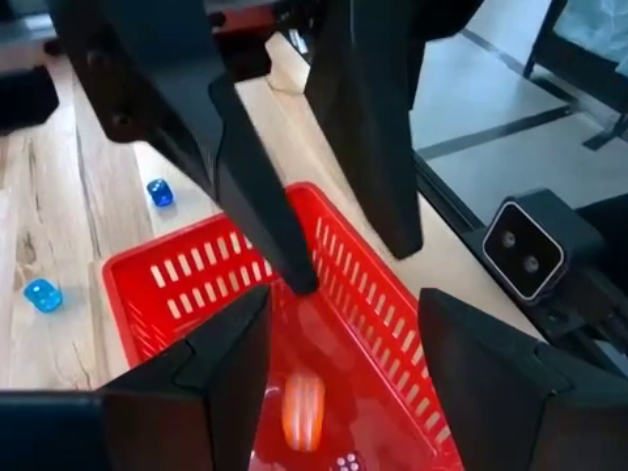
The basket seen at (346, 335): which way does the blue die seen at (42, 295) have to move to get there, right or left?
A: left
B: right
B
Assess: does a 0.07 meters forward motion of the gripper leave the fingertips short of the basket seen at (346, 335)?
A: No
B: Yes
B
